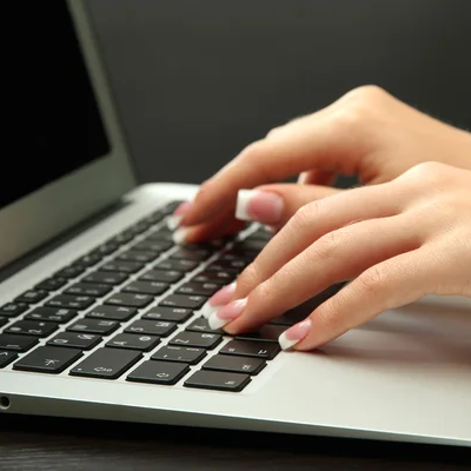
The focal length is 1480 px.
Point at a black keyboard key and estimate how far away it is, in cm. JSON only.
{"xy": [106, 363], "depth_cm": 49.0}
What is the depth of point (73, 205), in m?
0.67
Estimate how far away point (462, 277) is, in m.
0.49
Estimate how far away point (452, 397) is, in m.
0.47
